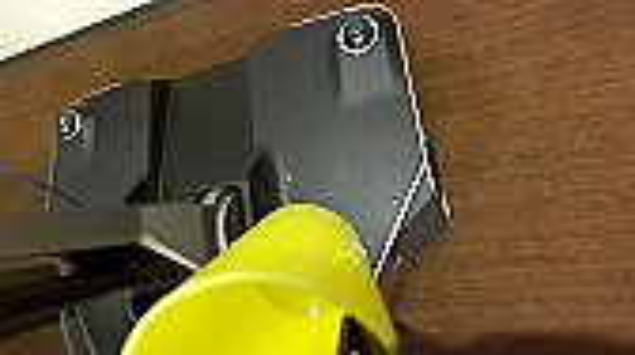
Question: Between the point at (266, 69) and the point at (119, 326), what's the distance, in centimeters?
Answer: Approximately 44.5 centimeters.

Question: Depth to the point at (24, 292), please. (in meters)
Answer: Approximately 0.229 meters.

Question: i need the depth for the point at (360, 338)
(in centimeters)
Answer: Approximately 10.2 centimeters.

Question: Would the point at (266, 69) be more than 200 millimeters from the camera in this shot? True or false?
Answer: True.

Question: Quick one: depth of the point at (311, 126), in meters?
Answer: Approximately 0.470 meters.

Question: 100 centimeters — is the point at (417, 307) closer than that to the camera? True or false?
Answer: True.

